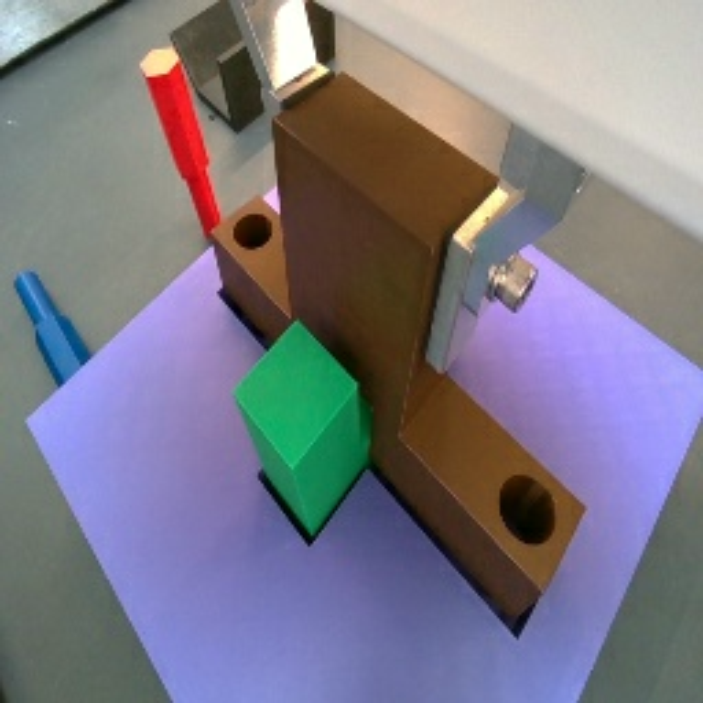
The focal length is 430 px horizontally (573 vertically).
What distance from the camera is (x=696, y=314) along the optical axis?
27.3 cm

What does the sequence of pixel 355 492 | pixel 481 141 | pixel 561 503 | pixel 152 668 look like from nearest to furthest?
pixel 561 503 → pixel 355 492 → pixel 152 668 → pixel 481 141

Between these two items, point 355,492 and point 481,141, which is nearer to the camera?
point 355,492

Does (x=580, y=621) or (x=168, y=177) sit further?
(x=168, y=177)

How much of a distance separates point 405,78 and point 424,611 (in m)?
0.347

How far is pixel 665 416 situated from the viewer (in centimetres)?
19.0

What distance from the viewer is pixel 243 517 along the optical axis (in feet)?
0.591

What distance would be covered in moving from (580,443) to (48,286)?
13.68 inches

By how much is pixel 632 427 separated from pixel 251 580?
0.171 meters

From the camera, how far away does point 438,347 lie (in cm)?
13.5

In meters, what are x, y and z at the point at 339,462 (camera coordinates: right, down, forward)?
(-0.002, 0.030, 0.161)

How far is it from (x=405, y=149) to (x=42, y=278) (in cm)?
30.3

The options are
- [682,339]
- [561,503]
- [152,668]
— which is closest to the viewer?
[561,503]

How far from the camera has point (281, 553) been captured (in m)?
0.173

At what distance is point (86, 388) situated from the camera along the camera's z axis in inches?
8.23

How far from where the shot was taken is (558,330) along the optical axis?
211 mm

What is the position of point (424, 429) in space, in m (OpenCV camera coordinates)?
(0.032, 0.022, 0.170)

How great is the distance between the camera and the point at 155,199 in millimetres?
341

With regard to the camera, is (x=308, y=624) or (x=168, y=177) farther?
(x=168, y=177)

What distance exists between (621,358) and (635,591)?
0.088 metres

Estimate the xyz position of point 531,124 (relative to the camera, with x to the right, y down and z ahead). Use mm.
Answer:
(30, -27, 67)

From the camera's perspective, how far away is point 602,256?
296 mm

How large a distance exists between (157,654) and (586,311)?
8.79 inches
